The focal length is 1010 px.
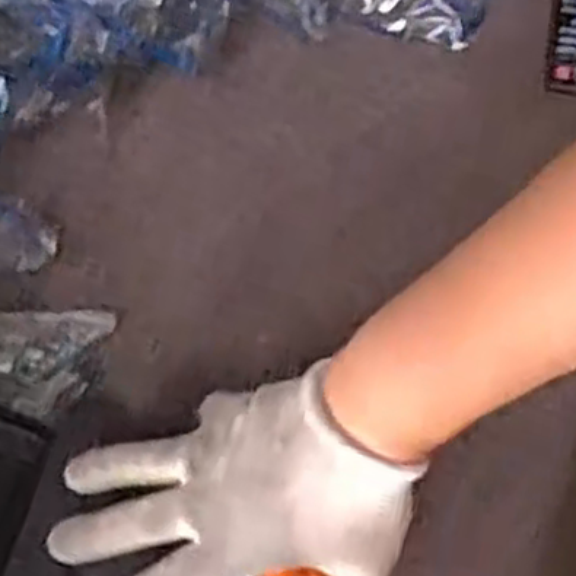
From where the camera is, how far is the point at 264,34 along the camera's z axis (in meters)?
0.741

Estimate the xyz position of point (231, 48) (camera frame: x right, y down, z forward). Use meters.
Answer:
(-0.041, -0.176, 0.737)

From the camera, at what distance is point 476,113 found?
0.743 metres

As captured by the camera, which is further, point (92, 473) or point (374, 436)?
point (92, 473)

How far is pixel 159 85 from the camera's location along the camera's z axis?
2.359ft

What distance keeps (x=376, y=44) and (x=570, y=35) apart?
0.501 ft

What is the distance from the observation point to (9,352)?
2.105 feet

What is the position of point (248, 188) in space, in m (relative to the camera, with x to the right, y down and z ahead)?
(-0.027, -0.072, 0.724)

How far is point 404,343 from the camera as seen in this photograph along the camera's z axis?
0.415m

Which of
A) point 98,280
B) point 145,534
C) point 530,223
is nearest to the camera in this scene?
point 530,223

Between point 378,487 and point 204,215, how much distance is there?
33.6 cm

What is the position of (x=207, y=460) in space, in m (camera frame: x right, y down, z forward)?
(-0.035, 0.076, 0.466)

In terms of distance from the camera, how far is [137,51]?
0.709 metres

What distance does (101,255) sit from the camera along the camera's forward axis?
27.63 inches

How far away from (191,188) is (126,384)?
0.153 meters

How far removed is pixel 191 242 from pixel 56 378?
138 mm

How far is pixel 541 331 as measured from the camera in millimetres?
407

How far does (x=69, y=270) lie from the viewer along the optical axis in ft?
2.265

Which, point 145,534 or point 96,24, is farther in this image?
point 96,24

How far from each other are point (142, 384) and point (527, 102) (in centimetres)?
34.8

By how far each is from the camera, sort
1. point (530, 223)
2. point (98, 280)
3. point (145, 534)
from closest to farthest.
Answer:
point (530, 223) → point (145, 534) → point (98, 280)

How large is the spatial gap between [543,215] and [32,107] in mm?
419

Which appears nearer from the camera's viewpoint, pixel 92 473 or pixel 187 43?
pixel 92 473
